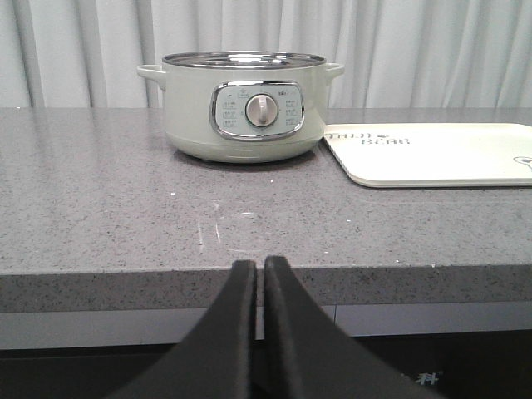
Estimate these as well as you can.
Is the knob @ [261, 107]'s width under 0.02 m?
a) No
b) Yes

a

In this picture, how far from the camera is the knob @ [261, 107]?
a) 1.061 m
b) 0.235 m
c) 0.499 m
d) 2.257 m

c

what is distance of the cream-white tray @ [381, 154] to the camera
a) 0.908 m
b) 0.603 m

b

